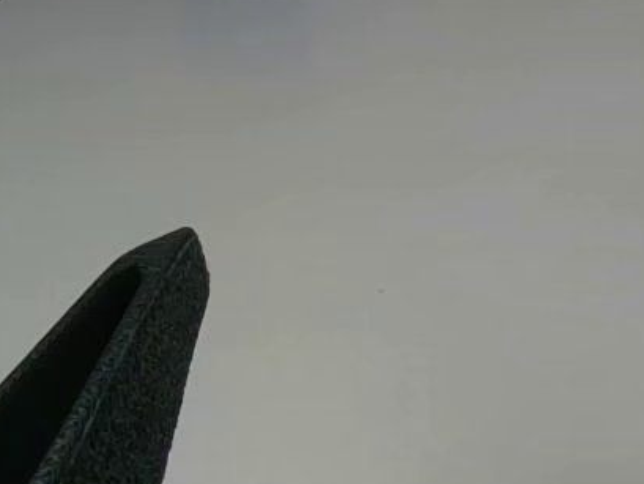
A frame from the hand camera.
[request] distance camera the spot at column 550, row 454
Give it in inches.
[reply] That's 10.5 inches.
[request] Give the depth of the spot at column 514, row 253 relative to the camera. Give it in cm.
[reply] Approximately 33.4 centimetres.
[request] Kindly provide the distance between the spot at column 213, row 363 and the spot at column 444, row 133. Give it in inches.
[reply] Approximately 5.4 inches.
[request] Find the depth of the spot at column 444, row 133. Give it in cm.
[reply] 39.9 centimetres, roughly.
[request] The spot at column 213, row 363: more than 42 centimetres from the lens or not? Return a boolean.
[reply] false
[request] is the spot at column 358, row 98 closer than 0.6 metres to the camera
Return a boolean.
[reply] true
